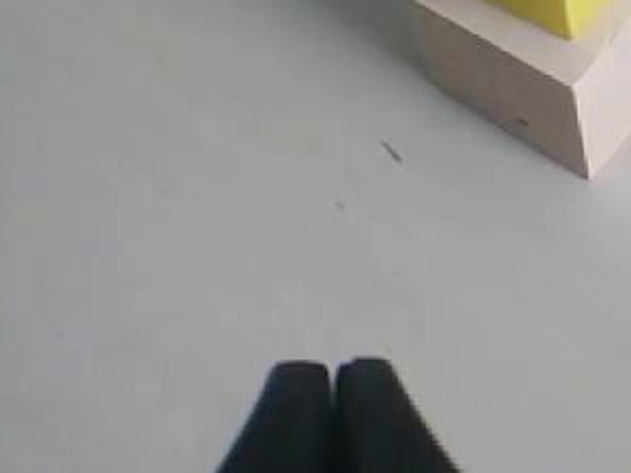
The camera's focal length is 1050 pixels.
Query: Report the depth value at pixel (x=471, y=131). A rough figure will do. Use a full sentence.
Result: The distance between the lens and pixel (x=471, y=131) is 0.45 meters.
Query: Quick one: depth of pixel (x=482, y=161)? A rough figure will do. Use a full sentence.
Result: Pixel (x=482, y=161) appears at a camera distance of 0.44 meters.
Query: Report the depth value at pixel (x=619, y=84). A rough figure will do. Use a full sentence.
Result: The distance from the camera to pixel (x=619, y=84) is 0.38 meters.
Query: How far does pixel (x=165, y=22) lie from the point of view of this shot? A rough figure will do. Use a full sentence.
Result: Pixel (x=165, y=22) lies at roughly 0.52 meters from the camera.
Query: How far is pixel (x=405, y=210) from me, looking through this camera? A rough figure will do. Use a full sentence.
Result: Along the camera's viewing axis, pixel (x=405, y=210) is 0.44 meters out.
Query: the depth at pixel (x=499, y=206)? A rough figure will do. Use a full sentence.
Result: The range from the camera to pixel (x=499, y=206) is 0.43 meters.
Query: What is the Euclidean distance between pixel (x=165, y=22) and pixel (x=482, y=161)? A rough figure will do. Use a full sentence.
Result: Taking depth into account, pixel (x=165, y=22) and pixel (x=482, y=161) are 0.18 meters apart.
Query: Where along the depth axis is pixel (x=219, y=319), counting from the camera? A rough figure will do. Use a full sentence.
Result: From where the picture was taken, pixel (x=219, y=319) is about 0.45 meters away.
